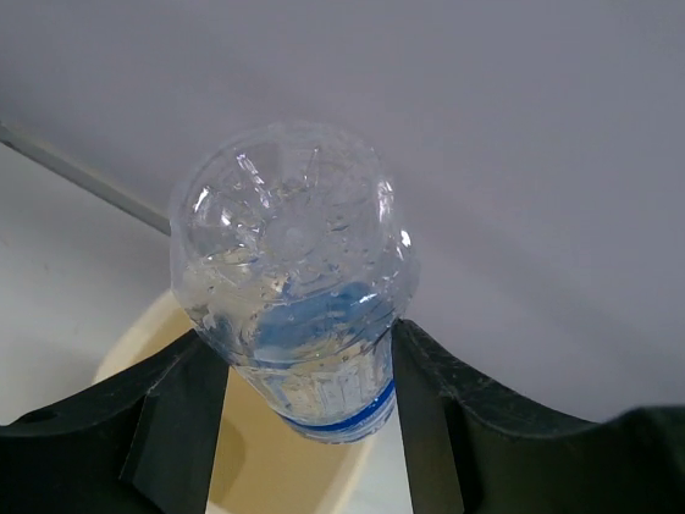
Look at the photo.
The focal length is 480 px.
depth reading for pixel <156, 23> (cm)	52.3
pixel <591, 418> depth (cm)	91.2
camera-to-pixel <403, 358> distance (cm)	12.6
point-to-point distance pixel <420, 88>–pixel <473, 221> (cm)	19.8
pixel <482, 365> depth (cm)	85.3
